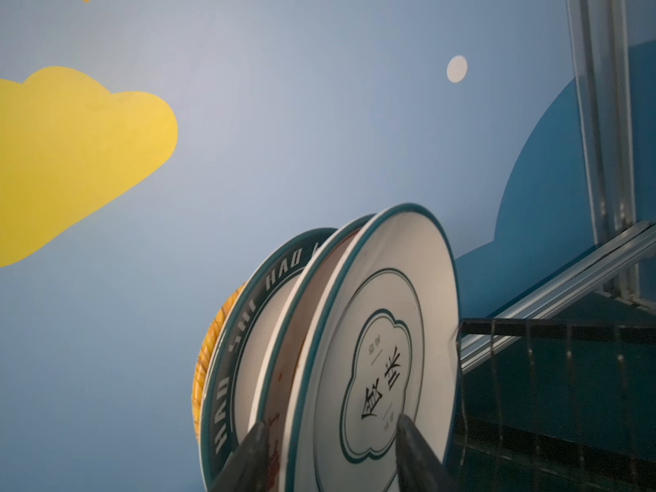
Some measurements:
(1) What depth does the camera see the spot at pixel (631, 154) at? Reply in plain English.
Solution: 14.6 inches.
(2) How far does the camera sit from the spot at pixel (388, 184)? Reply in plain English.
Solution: 13.9 inches, roughly.
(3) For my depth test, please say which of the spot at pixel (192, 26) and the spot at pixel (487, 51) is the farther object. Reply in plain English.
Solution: The spot at pixel (487, 51) is the more distant one.
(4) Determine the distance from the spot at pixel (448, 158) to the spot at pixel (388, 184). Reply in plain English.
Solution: I'd say 3.3 inches.
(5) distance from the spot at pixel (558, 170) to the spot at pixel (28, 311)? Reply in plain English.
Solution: Around 27.1 inches, point to point.
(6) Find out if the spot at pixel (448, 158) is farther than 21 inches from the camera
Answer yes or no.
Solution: No.
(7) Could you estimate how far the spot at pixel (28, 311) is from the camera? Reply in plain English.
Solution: Its depth is about 11.9 inches.
